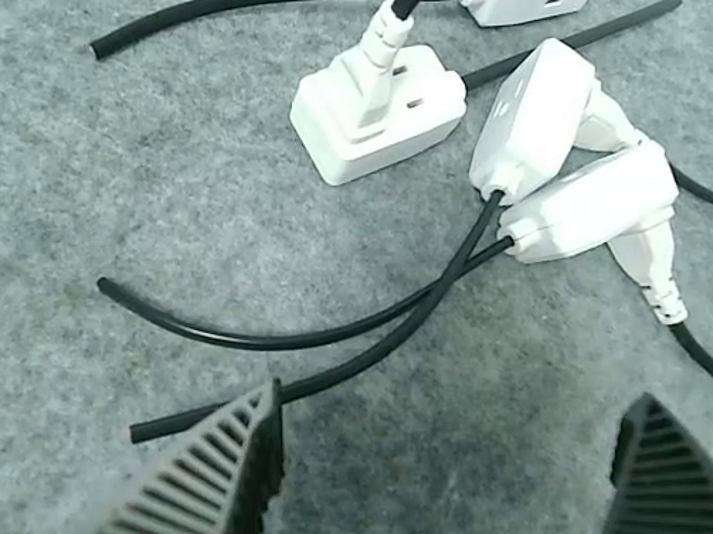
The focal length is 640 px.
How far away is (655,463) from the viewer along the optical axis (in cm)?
9.6

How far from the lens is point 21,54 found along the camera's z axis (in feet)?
0.614

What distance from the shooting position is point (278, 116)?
8.04 inches

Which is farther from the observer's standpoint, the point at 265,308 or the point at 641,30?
the point at 641,30

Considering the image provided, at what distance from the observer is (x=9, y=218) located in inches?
6.73

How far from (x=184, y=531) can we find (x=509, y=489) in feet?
0.410

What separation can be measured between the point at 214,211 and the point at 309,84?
0.046 metres

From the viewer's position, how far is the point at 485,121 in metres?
0.228

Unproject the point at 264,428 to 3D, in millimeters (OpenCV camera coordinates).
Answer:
(-15, 27, 106)

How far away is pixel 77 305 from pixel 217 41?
0.313ft

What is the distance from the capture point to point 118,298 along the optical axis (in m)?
0.169

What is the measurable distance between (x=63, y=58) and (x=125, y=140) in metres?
0.031

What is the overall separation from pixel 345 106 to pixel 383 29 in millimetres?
27

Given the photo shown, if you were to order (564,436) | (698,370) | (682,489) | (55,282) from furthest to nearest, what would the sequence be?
(698,370), (564,436), (55,282), (682,489)

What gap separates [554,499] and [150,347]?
0.408ft

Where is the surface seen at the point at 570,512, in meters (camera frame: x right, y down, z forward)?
(0.063, 0.073, 0.188)

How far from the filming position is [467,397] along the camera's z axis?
19.0cm

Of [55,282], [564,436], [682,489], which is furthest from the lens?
[564,436]

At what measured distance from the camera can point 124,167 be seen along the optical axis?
0.603ft

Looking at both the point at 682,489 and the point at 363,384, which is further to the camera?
the point at 363,384

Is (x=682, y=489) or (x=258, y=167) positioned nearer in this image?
(x=682, y=489)

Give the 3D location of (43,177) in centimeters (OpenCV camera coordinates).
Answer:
(-8.6, -2.5, 17.7)

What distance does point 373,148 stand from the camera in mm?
188
